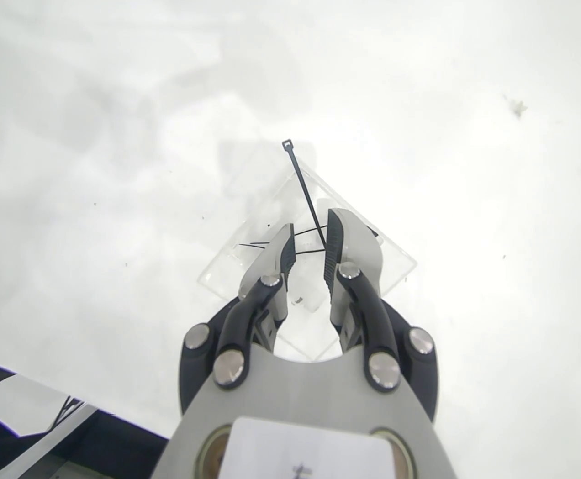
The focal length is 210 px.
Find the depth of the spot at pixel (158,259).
6.6 inches

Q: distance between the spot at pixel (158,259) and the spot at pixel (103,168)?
2.8 inches

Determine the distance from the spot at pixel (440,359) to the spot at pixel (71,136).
13.1 inches

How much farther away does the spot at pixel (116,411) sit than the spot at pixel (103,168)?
2.9 inches

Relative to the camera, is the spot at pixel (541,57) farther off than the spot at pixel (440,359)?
no

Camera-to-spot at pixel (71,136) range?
5.7 inches

